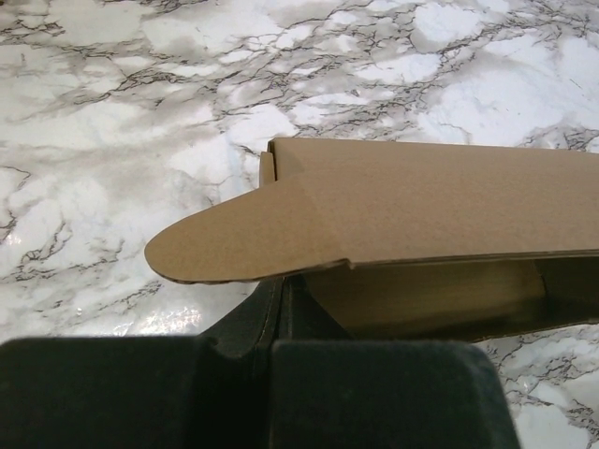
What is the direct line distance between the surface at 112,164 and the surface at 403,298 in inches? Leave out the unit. 7.3
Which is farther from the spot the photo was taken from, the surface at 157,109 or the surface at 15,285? surface at 157,109
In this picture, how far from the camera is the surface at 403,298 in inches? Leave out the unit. 8.3
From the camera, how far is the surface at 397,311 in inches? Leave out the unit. 8.2
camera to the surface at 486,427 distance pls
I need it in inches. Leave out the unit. 1.2
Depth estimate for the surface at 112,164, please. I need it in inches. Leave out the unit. 8.3
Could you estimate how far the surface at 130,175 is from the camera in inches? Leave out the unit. 8.3
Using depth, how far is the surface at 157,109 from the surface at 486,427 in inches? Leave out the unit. 9.5
